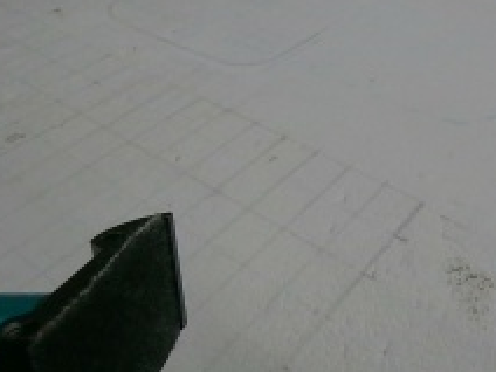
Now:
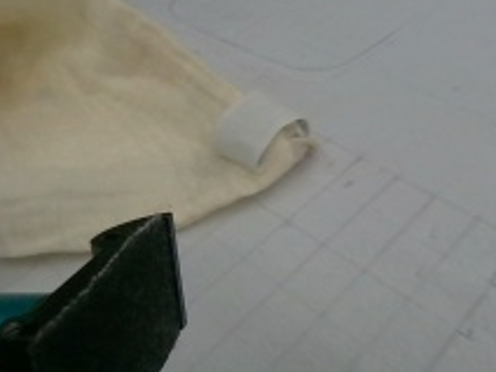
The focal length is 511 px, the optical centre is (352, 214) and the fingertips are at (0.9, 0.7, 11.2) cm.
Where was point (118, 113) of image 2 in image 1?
[63, 102]
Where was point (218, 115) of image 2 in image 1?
[155, 103]
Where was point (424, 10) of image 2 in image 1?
[348, 14]
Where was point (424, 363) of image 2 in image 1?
[333, 299]
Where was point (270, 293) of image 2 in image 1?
[198, 249]
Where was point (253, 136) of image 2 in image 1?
[188, 121]
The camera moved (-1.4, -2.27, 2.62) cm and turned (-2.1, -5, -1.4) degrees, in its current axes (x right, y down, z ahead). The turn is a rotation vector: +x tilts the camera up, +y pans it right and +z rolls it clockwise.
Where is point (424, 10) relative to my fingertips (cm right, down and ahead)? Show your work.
In image 1: (348, 14)
Lens distortion: small
Corrected for the turn = (348, 14) rotated by (2.1, 5, 1.4) degrees = (398, -8)
Shift in x = 398 - 424 = -26 px
Pixels from centre = 398 - 352 = 46 px
Depth = (focal length * move right - pixels from centre * move ahead) / shift = (511 * (-1.4) - 46 * 2.62) / (-26) = (-715.4 - 120.52) / (-26) = -835.92 / (-26) = 32.2 cm
Right of the camera = (x - centre x) * depth / focal length = (424 - 352) * 32.2 / 511 = 4.5 cm
Down from the camera = (y - centre y) * depth / focal length = (10 - 214) * 32.2 / 511 = -12.9 cm
Offset = (right, down, depth) - fingertips = (4.5, -12.9, 32.2) - (0.9, 0.7, 11.2) = (3.6, -13.6, 21.0) cm
Between the fingers? no
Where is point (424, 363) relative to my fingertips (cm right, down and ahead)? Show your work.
In image 1: (333, 299)
Lens distortion: small
Corrected for the turn = (333, 299) rotated by (2.1, 5, 1.4) degrees = (376, 280)
Shift in y = 280 - 363 = -83 px
Pixels from centre = 280 - 214 = 66 px
Depth = (focal length * move down - pixels from centre * move ahead) / shift = (511 * (-2.27) - 66 * 2.62) / (-83) = (-1159.97 - 172.92) / (-83) = -1332.89 / (-83) = 16.1 cm
Right of the camera = (x - centre x) * depth / focal length = (424 - 352) * 16.1 / 511 = 2.3 cm
Down from the camera = (y - centre y) * depth / focal length = (363 - 214) * 16.1 / 511 = 4.7 cm
Offset = (right, down, depth) - fingertips = (2.3, 4.7, 16.1) - (0.9, 0.7, 11.2) = (1.4, 4.0, 4.9) cm
Between the fingers? no
